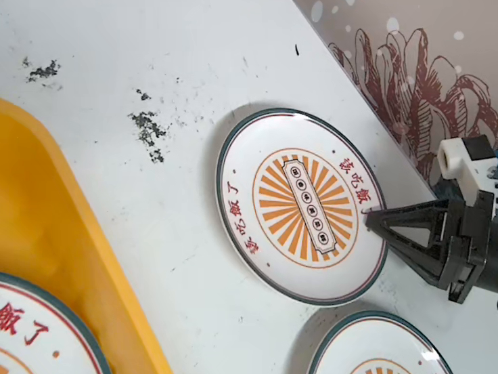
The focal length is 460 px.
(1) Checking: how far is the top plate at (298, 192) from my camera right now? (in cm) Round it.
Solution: 44
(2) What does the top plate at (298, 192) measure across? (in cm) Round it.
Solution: 19
